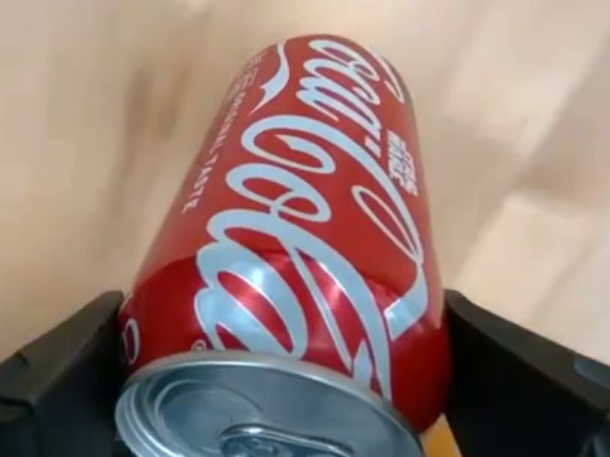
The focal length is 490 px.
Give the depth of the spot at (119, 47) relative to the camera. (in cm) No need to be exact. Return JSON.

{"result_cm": 17}

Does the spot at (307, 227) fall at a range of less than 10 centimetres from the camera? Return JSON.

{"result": true}

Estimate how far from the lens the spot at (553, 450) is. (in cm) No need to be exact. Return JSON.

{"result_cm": 8}

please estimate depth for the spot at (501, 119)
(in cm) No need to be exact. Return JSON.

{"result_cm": 20}

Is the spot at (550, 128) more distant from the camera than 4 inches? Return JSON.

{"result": true}

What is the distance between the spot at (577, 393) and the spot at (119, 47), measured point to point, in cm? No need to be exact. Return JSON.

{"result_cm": 17}

